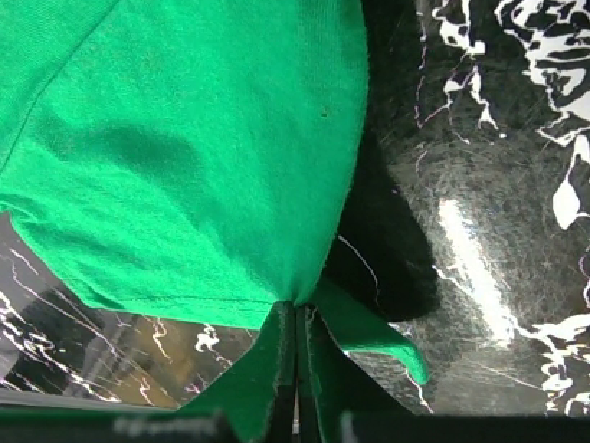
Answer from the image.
- Find the green cloth. Give the pixel, then the depth in m.
- (124, 76), 0.164 m
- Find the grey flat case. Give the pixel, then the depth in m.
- not in view
- How far away does pixel (477, 0) sit from the point where this was shot?
- 0.117 m
